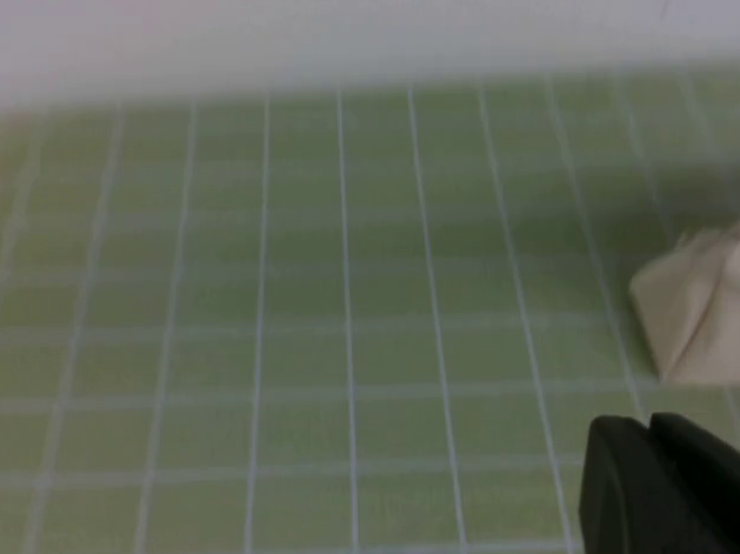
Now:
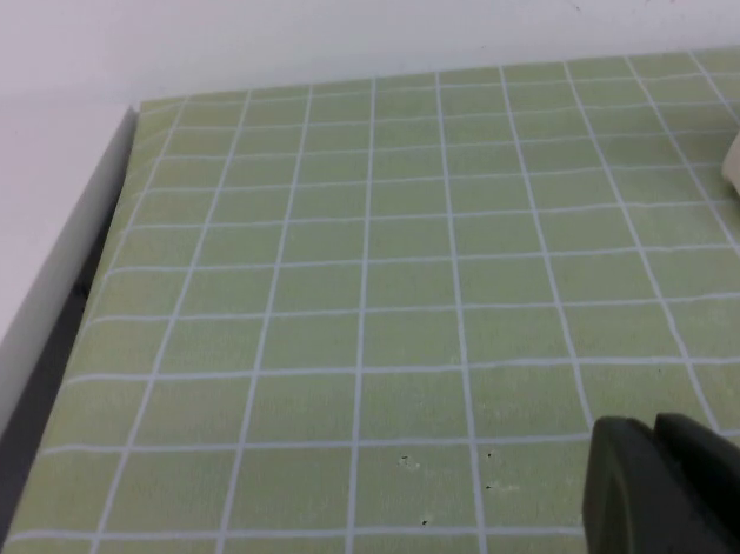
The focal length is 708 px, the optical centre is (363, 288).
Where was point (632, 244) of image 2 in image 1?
[531, 379]
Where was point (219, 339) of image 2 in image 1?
[96, 515]
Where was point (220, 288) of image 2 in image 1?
[95, 437]
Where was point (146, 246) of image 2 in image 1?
[7, 365]
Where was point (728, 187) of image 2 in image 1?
[629, 300]
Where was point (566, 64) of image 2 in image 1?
[482, 93]
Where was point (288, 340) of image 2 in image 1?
[172, 517]
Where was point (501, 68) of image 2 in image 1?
[411, 93]
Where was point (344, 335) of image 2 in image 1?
[232, 511]
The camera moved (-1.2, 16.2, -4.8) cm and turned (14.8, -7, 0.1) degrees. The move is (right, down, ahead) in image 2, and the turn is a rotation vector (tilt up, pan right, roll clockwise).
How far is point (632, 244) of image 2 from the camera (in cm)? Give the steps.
Same point in image 1: (531, 379)
Lens distortion: small
With the camera's turn undone = (531, 379) rotated by (-14.8, 7, -0.1) degrees = (642, 583)
Shift in y = 583 - 244 = 339 px
Pixels from centre = 583 - 288 = 295 px
Depth = (focal length * move down - pixels from centre * move ahead) / shift = (708 * 16.2 - 295 * (-4.8)) / 339 = (11469.6 - (-1416)) / 339 = 12885.6 / 339 = 38.0 cm
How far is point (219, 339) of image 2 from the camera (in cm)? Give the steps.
Same point in image 1: (96, 515)
Lens distortion: small
With the camera's turn undone = (96, 515) rotated by (-14.8, 7, -0.1) degrees = (165, 726)
Shift in y = 726 - 339 = 387 px
Pixels from centre = 726 - 288 = 438 px
Depth = (focal length * move down - pixels from centre * move ahead) / shift = (708 * 16.2 - 438 * (-4.8)) / 387 = (11469.6 - (-2102.4)) / 387 = 13572 / 387 = 35.1 cm
